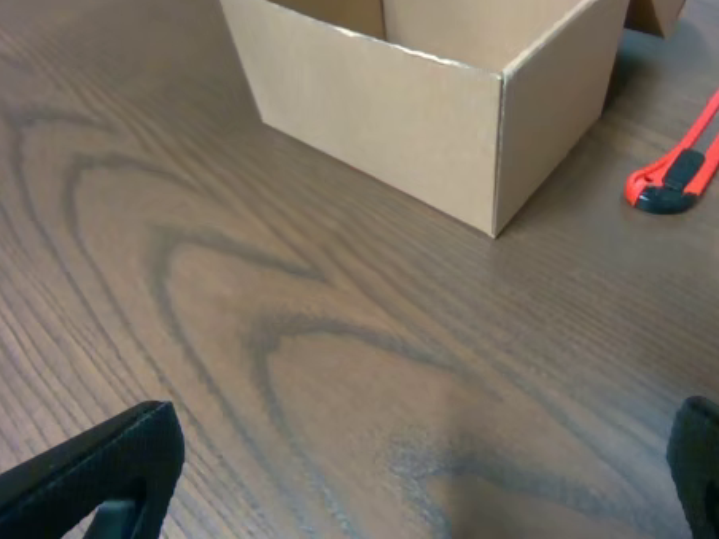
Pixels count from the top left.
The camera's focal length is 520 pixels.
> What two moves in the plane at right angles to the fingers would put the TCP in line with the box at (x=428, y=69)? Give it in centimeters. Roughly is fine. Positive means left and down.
[0, -5]
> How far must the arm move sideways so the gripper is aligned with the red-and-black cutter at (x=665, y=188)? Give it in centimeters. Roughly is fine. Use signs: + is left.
-13
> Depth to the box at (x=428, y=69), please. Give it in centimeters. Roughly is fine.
22
